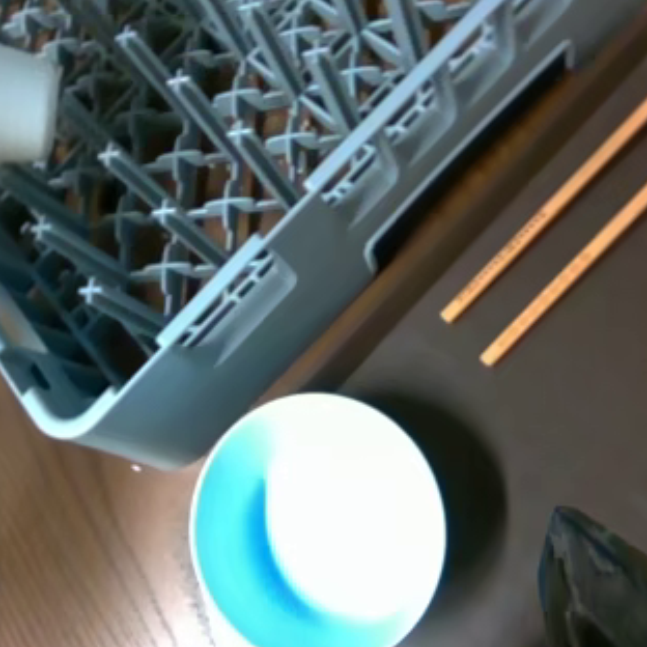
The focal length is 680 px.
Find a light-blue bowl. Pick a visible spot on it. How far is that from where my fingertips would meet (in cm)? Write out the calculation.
Where the fingertips would meet: pixel (255, 565), depth: about 9.5 cm
Light-blue bowl: pixel (312, 639), depth: about 30.7 cm
Forward = object depth - fingertip depth = 30.7 - 9.5 = 21.2 cm
Right of the fingertips: about 2.5 cm
Down from the fingertips: about 11.2 cm
Distance = sqrt(forward^2 + right^2 + down^2) = sqrt(21.2^2 + 2.5^2 + 11.2^2) = 24.1 cm
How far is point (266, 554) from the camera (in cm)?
34.6
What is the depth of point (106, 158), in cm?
35.0
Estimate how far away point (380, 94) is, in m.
0.39
